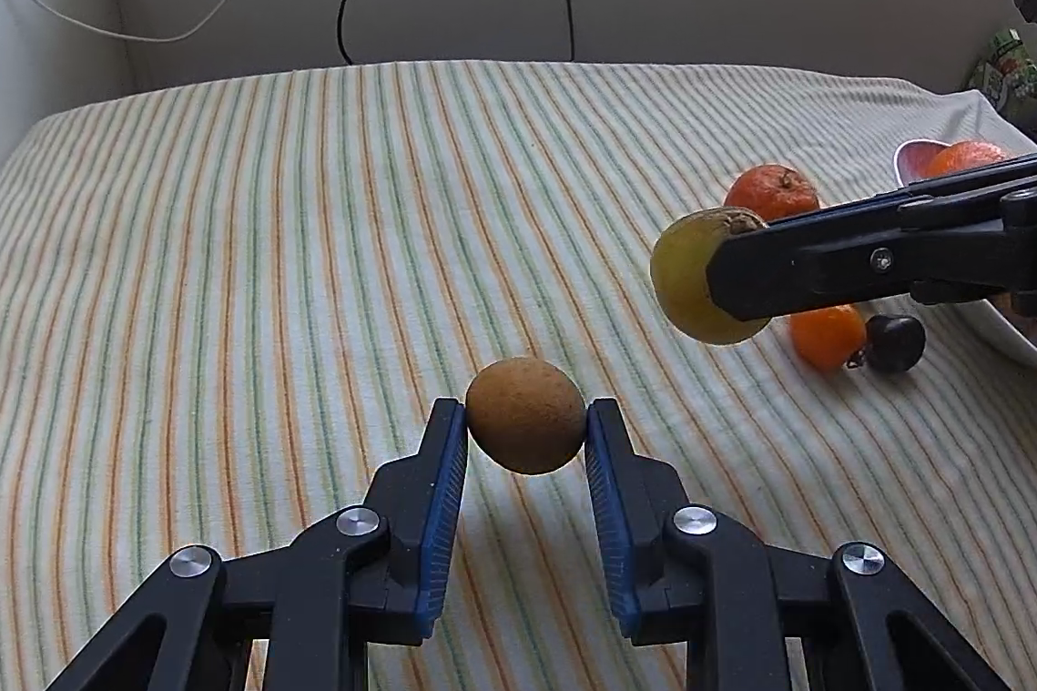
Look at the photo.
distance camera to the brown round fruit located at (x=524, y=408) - 4.5 in.
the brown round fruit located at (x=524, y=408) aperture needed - 1.1 in.
